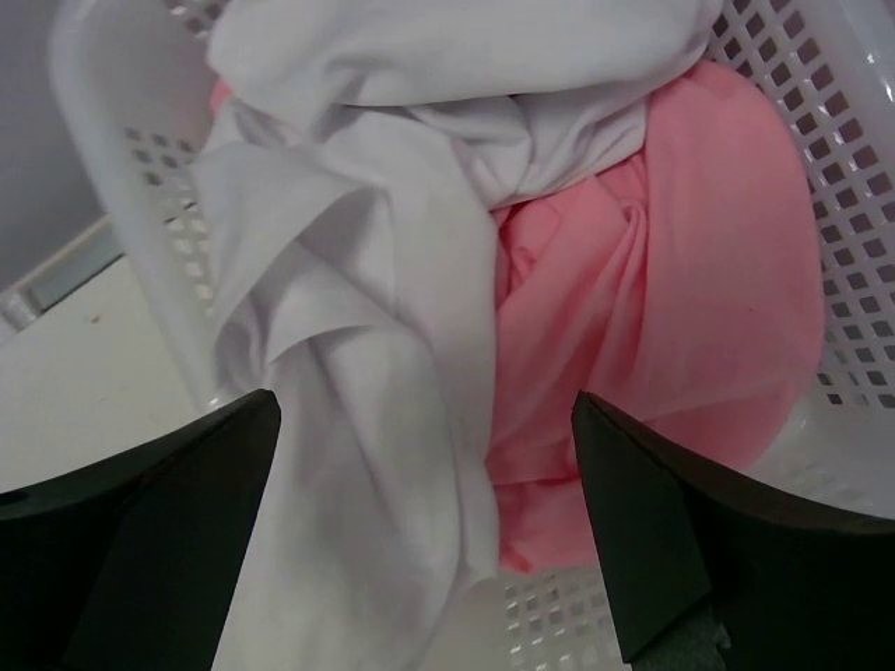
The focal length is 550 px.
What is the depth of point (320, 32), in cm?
19.9
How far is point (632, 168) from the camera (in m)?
0.221
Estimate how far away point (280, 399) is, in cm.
21.9
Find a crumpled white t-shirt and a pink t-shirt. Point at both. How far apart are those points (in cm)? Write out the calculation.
Crumpled white t-shirt: at (379, 322), depth ≈ 20.7 cm
Pink t-shirt: at (657, 294), depth ≈ 20.7 cm
Difference in the image plane ≈ 10.6 cm
Depth difference = 20.7 - 20.7 = 0.0 cm
Straight-line distance = √(difference in the image plane² + depth difference²) = √(10.6² + 0.0²) = 10.6 cm
